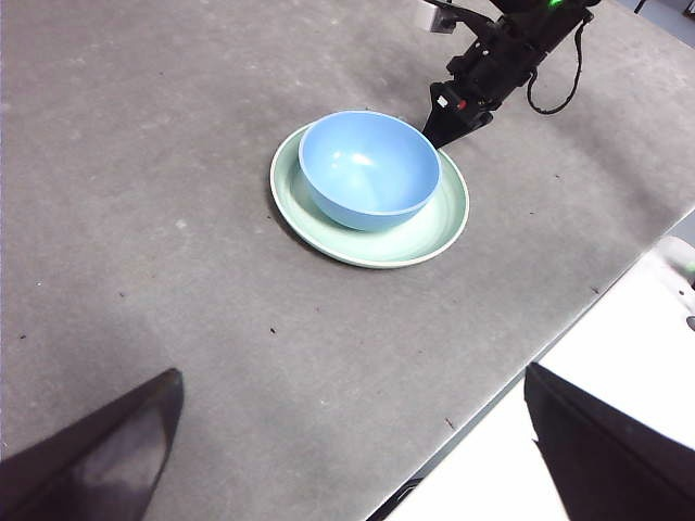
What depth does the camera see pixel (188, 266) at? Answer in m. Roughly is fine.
Maybe 0.43 m.

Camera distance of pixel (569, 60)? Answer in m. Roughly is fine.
It's about 0.76 m away.

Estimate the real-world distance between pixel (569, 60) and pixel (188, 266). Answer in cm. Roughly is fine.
Roughly 65 cm in a straight line.

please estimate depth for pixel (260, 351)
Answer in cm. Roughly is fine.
It's 39 cm away.

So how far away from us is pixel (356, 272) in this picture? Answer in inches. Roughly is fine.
Pixel (356, 272) sits about 18 in away.

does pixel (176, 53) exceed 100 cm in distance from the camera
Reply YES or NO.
NO

